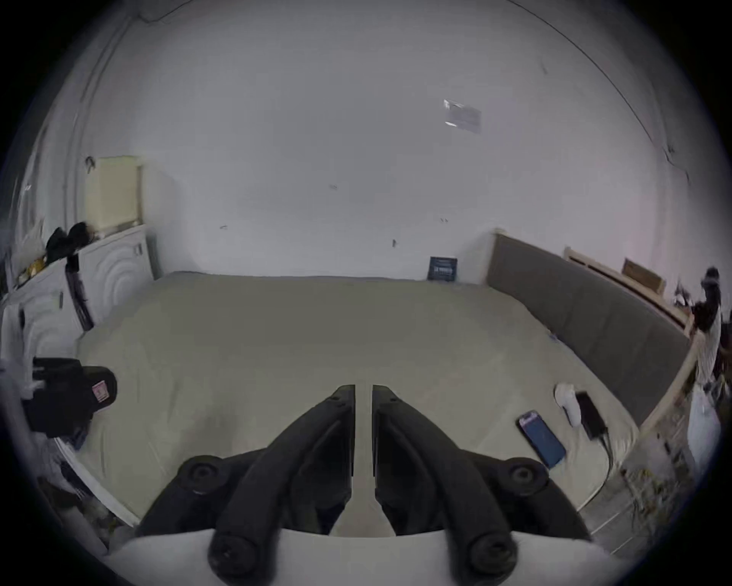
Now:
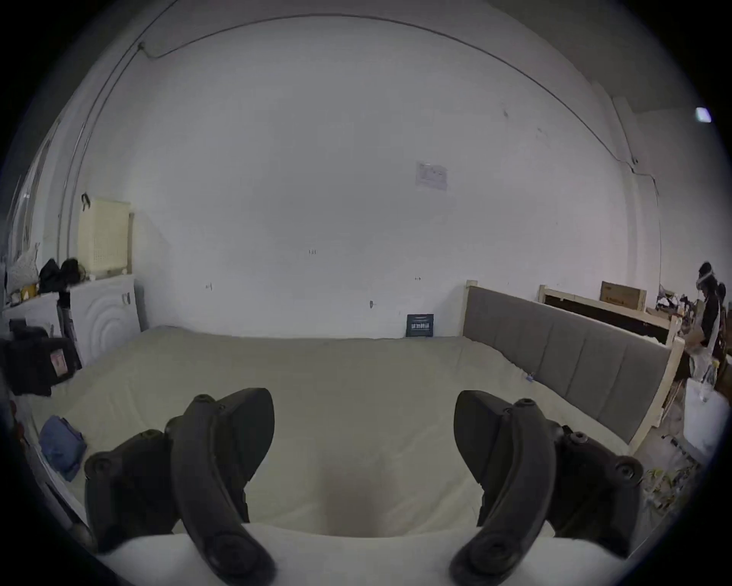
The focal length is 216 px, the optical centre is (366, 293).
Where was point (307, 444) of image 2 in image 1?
[325, 385]
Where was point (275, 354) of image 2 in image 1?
[293, 292]
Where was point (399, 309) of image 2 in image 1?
[423, 250]
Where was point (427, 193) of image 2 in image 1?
[458, 133]
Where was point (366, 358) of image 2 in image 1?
[387, 297]
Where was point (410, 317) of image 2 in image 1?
[433, 260]
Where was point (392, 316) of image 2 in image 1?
[415, 257]
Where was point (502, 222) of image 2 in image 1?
[534, 175]
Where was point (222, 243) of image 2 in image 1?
[237, 181]
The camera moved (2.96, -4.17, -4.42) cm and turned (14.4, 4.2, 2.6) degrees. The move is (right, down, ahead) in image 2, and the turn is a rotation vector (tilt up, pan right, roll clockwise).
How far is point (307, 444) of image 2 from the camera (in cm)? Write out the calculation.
In image 1: (325, 385)
Lens distortion: too large to triangulate
Depth by eye ≈ 43.2 cm
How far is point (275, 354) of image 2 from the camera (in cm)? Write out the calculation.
In image 1: (293, 292)
Lens distortion: small
With the camera's turn undone = (293, 292) rotated by (-14.4, -4.2, -2.6) degrees = (273, 352)
Disparity in x = 273 − 275 = -2 px, too small to triangulate
Depth by eye ≈ 90.3 cm
